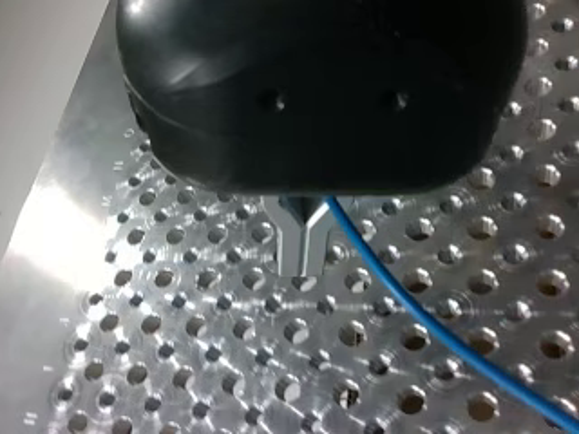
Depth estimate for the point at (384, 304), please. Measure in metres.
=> 0.186 m
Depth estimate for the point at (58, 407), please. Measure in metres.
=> 0.205 m
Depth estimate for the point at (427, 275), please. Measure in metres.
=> 0.187 m
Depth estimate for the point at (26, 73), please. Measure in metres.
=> 1.605 m
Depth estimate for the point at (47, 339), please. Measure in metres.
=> 0.222 m
